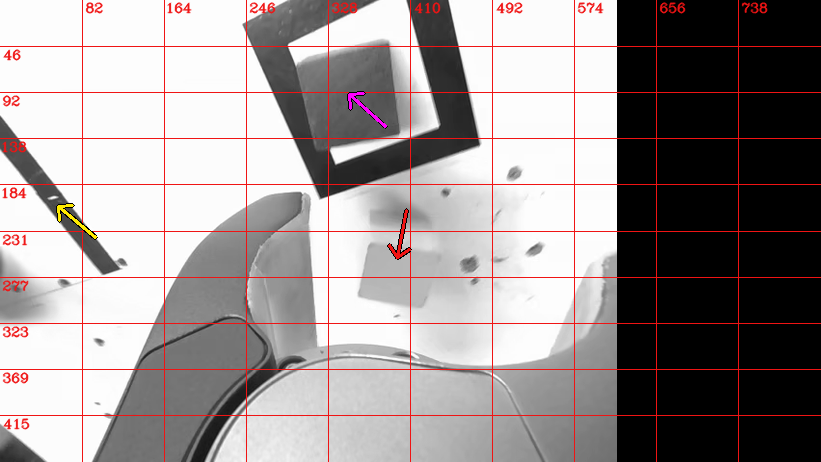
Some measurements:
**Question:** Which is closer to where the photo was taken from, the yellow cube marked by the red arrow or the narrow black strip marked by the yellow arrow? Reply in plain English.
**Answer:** Comparing the yellow cube marked by the red arrow and the narrow black strip marked by the yellow arrow, the smaller distance from the camera belongs to the yellow cube.

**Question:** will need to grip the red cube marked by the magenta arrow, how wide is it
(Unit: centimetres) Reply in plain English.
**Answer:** The red cube marked by the magenta arrow measures 4.0 cm across.

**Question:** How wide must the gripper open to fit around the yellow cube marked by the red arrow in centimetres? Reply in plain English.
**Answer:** The estimated width of the yellow cube marked by the red arrow is 4.2 cm.

